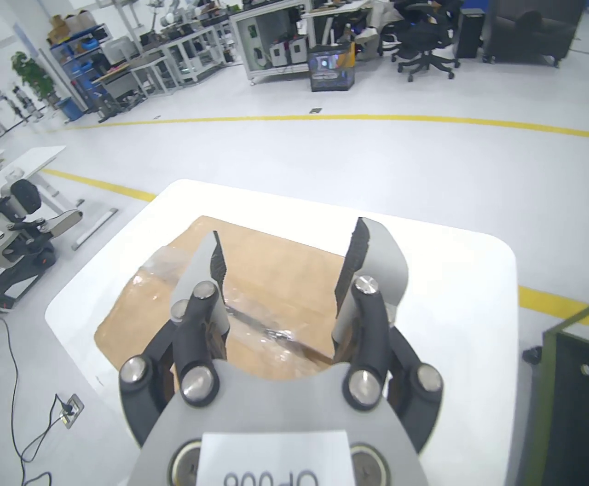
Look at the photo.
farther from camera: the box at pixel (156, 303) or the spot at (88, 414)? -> spot at (88, 414)
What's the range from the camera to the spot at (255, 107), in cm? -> 269.8
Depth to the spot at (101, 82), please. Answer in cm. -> 404.3
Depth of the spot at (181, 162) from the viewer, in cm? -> 222.3
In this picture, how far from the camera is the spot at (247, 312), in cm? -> 24.7
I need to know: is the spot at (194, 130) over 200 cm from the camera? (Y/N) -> Y
